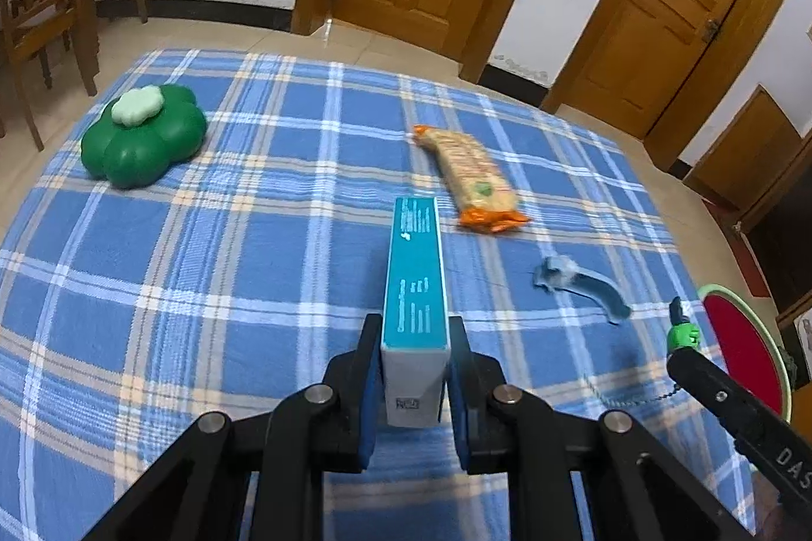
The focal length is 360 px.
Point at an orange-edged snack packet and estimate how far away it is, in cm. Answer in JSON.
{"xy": [486, 201], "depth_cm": 22.1}
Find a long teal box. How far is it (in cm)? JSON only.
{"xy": [415, 338], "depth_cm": 9.6}
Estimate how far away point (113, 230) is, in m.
0.151
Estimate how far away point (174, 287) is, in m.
0.148
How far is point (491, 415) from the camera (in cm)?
7.1
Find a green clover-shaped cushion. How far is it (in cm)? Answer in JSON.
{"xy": [129, 156], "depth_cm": 15.8}
